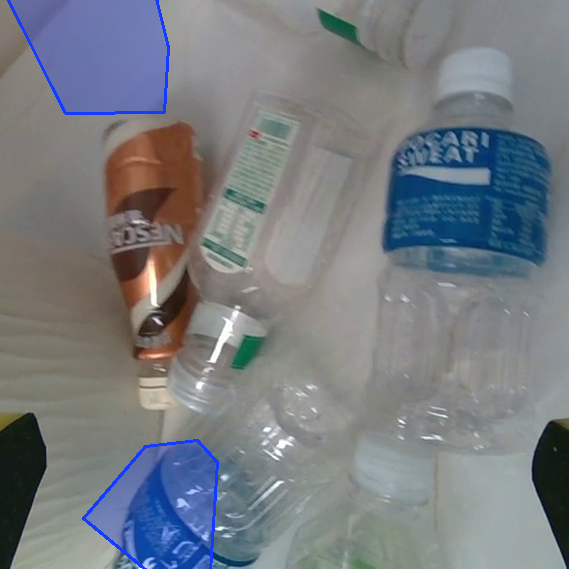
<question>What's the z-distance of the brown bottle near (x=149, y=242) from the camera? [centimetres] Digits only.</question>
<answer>27.5</answer>
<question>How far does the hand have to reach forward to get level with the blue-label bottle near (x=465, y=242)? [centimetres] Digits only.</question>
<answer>9.4</answer>
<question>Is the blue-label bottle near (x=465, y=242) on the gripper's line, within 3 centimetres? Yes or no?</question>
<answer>no</answer>
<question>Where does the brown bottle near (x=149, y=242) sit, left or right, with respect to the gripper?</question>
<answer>left</answer>
